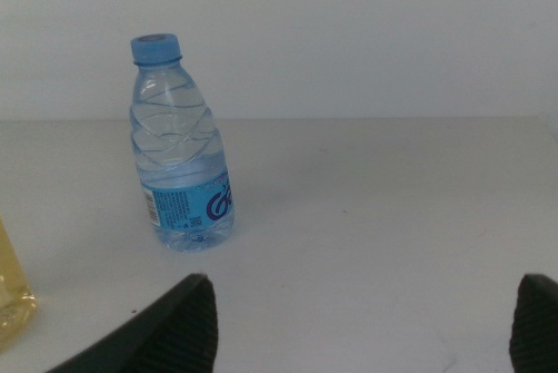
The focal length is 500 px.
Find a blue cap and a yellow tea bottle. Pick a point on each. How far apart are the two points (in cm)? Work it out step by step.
Blue cap: pixel (156, 48), depth ≈ 33.7 cm
Yellow tea bottle: pixel (10, 302), depth ≈ 32.7 cm
Offset in the image plane ≈ 19.0 cm
Depth offset = 33.7 - 32.7 = 1.0 cm
Straight-line distance = sqrt(offset in the image plane^2 + depth offset^2) = sqrt(19.0^2 + 1.0^2) = 19.0 cm
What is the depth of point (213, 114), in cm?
66.0
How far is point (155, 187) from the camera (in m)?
0.375
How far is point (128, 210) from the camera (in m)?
0.464
